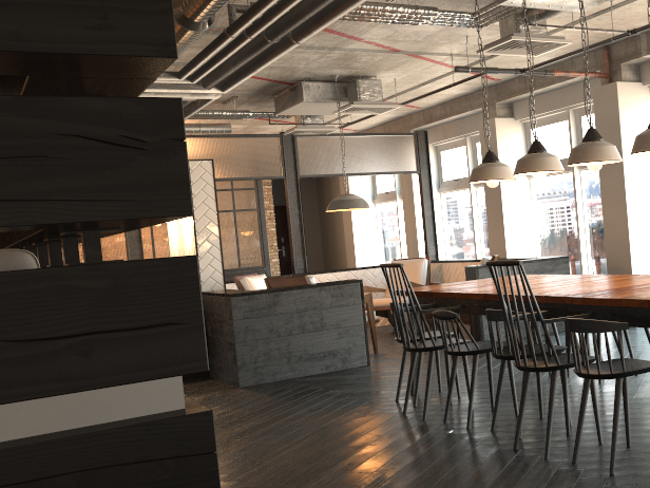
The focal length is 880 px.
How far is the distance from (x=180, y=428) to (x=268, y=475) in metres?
2.75

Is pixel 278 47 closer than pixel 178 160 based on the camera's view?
No

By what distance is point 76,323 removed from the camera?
231 centimetres

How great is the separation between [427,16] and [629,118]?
3256 mm

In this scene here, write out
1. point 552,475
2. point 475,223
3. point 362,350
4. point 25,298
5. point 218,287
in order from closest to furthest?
point 25,298 → point 552,475 → point 362,350 → point 218,287 → point 475,223

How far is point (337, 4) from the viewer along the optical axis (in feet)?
19.9

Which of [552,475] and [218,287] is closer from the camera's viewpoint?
[552,475]

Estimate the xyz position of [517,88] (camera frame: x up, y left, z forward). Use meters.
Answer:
(2.01, -2.37, 11.18)

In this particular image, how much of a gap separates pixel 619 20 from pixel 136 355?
6.96m

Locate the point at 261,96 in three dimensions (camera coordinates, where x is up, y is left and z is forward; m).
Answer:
(1.85, 0.74, 12.00)

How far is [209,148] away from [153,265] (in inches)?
409

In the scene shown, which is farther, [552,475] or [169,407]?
[552,475]

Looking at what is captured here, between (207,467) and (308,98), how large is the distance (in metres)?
8.82

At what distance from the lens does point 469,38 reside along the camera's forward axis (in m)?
8.78

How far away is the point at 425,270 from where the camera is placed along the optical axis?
11.7 meters

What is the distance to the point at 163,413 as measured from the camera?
7.92ft

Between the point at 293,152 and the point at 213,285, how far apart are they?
153 inches

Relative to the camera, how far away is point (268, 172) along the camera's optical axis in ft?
42.2

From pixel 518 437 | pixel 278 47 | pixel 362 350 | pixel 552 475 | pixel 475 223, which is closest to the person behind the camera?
pixel 552 475

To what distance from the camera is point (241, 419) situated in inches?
267

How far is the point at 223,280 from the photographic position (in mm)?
9534

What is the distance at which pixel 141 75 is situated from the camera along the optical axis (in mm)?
2616

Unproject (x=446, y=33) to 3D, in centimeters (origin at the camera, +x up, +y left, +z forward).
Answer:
(202, -112, 854)
